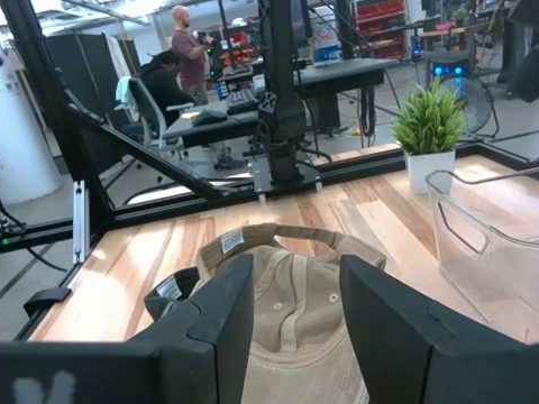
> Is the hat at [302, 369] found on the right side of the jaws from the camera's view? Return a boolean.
true
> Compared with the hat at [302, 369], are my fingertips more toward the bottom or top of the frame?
top
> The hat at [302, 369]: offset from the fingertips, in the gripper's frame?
1.9 cm right, 15.4 cm down and 11.2 cm forward
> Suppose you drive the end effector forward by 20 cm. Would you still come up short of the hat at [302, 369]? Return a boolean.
false
